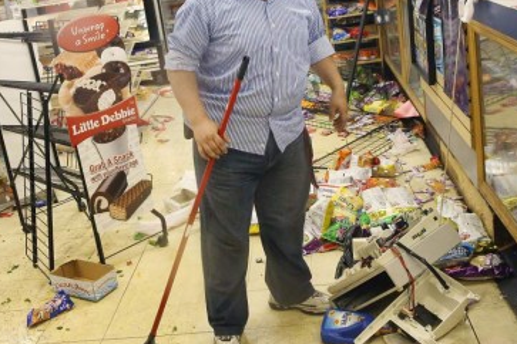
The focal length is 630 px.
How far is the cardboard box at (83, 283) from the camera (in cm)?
352.7
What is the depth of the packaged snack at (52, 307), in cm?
332.4
